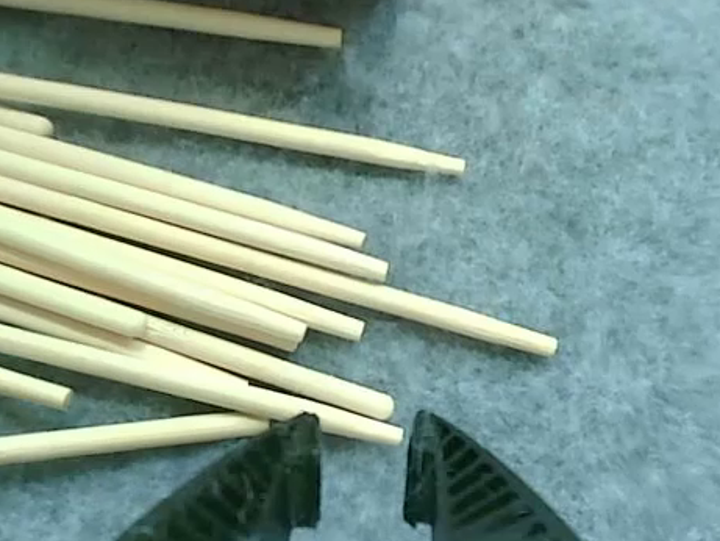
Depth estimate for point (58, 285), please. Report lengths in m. 0.146m
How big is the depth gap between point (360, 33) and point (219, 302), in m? 0.026m
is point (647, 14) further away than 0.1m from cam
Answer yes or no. yes
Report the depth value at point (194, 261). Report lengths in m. 0.155m
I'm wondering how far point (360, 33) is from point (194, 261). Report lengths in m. 0.069m
